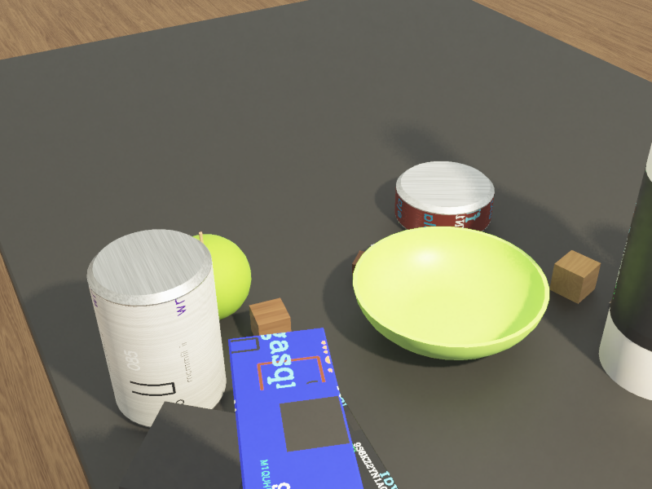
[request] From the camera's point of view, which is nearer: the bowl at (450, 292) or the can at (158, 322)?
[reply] can
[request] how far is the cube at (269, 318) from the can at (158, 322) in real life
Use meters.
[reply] 0.120
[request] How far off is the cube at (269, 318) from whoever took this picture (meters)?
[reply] 0.561
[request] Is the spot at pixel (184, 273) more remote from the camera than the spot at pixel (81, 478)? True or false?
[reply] False
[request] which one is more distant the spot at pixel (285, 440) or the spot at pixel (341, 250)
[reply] spot at pixel (341, 250)
